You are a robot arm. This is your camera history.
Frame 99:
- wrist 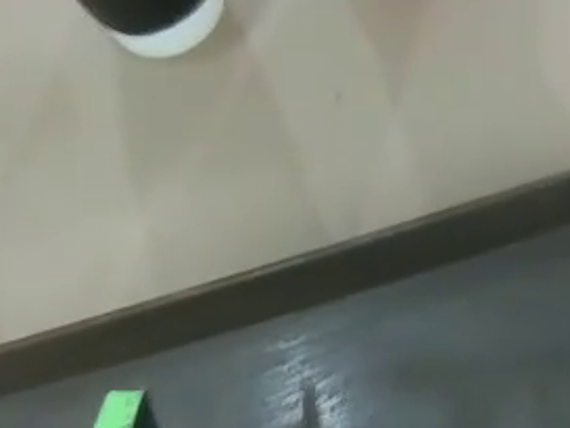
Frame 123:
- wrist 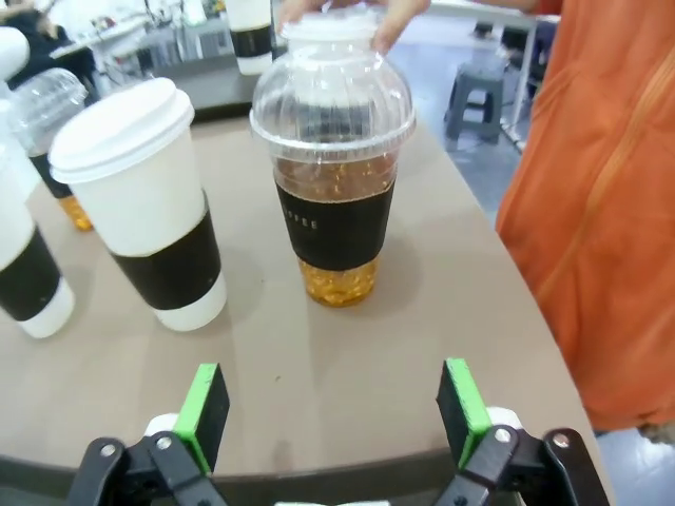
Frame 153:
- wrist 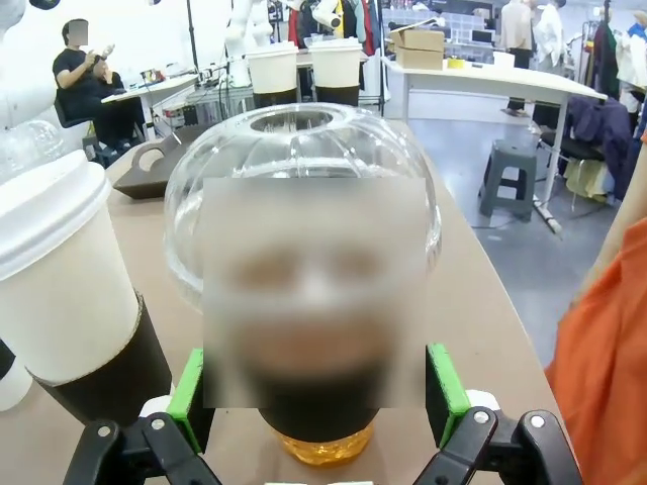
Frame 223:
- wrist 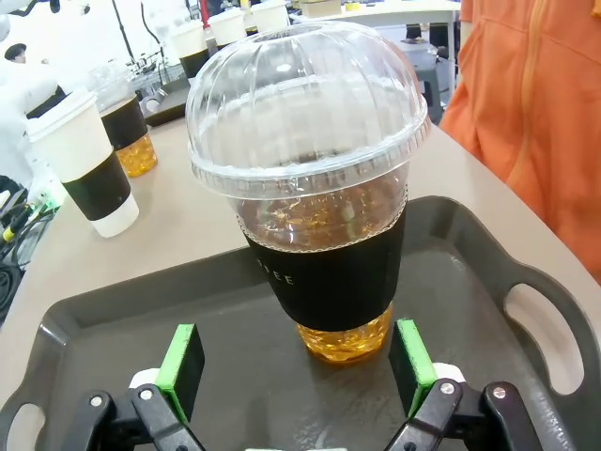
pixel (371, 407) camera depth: 17.8 cm
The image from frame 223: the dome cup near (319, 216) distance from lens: 10.9 cm
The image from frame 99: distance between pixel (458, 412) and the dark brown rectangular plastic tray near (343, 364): 5.4 cm
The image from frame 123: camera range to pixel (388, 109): 17.2 cm
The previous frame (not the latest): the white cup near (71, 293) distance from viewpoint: 11.3 cm
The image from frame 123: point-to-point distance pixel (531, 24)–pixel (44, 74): 223.5 cm
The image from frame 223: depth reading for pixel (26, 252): 68.1 cm
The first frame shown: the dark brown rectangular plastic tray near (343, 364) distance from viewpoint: 32.4 cm
